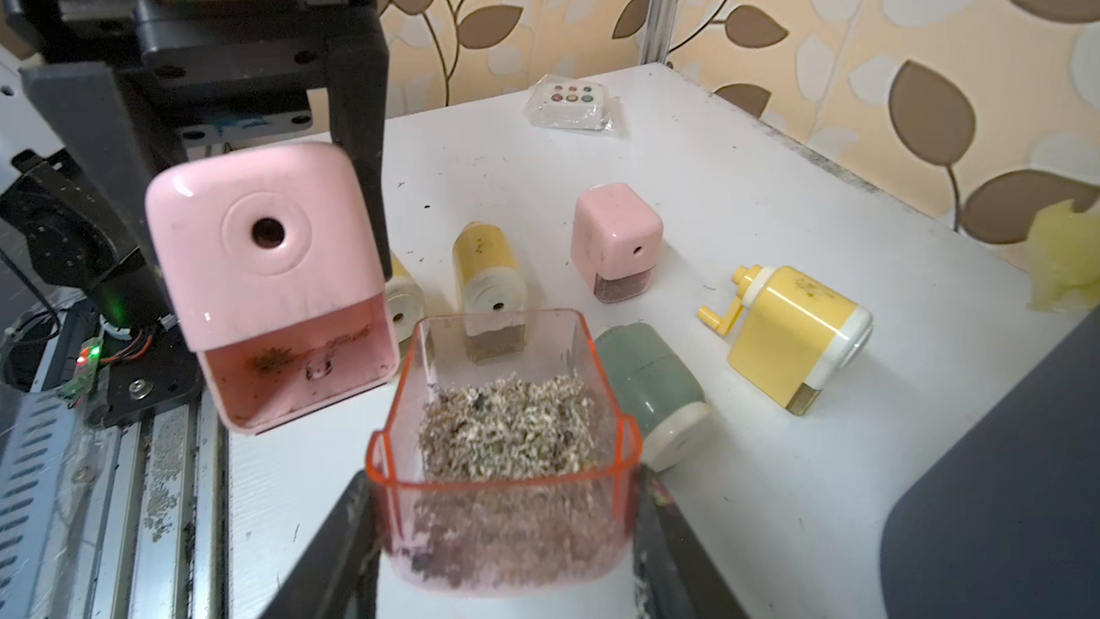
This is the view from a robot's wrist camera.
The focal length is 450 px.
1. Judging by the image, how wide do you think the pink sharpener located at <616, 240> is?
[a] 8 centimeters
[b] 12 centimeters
[a] 8 centimeters
